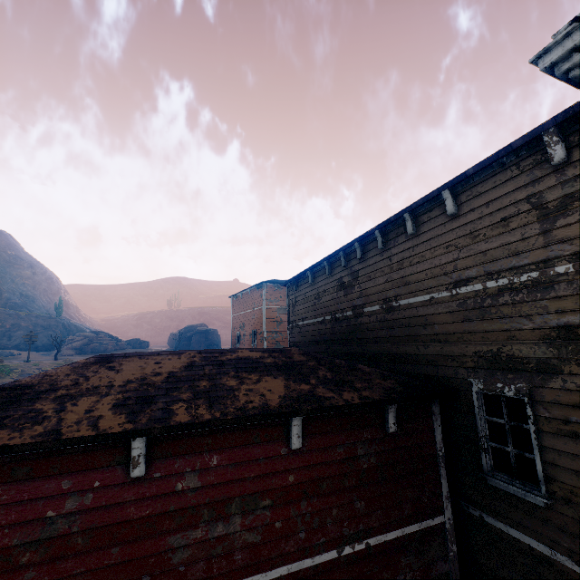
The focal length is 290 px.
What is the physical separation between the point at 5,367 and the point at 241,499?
3581 centimetres

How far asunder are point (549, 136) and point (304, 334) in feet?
32.0

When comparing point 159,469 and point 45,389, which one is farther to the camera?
point 45,389

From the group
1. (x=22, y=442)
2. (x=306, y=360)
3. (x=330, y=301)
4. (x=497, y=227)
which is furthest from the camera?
(x=330, y=301)

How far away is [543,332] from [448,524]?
3687mm

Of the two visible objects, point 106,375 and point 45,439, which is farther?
point 106,375

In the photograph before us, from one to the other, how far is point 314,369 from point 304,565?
2.86 m

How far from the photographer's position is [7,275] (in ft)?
196

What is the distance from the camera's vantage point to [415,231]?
6.80m

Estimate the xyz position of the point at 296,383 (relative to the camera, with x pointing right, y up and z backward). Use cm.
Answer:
(12, -163, -505)

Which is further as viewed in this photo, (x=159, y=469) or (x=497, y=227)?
(x=497, y=227)

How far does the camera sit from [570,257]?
4.09 metres

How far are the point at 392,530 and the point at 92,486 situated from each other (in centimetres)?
449

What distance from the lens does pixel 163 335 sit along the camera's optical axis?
77.9 metres

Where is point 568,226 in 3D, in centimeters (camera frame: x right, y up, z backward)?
(397, 91, -413)

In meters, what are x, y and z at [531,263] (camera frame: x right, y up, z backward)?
(3.77, 0.42, -4.53)

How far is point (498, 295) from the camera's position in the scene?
4.99 m

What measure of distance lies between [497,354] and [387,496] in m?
3.02

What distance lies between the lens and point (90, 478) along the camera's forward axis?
3.47 metres

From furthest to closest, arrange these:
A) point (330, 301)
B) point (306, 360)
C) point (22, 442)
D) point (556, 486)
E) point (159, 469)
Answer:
point (330, 301) → point (306, 360) → point (556, 486) → point (159, 469) → point (22, 442)

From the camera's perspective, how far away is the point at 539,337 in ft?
14.5

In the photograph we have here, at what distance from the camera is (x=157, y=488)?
12.1 ft

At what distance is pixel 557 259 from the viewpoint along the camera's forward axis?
13.9 ft
